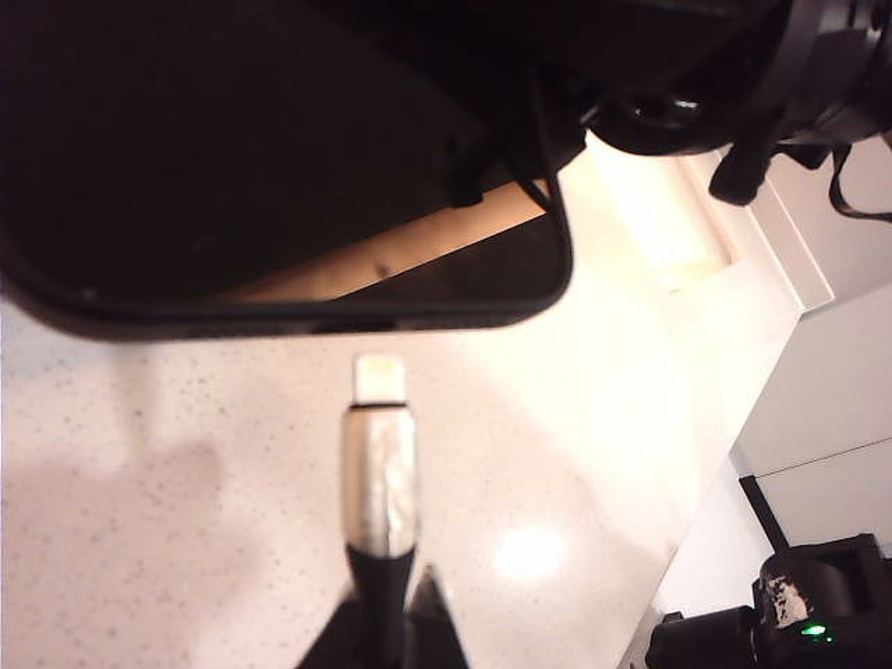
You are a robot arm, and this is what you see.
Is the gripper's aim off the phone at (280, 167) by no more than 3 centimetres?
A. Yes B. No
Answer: B
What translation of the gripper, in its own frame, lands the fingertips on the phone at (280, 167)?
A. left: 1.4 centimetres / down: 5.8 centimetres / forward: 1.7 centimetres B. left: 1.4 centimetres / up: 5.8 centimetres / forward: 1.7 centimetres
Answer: B
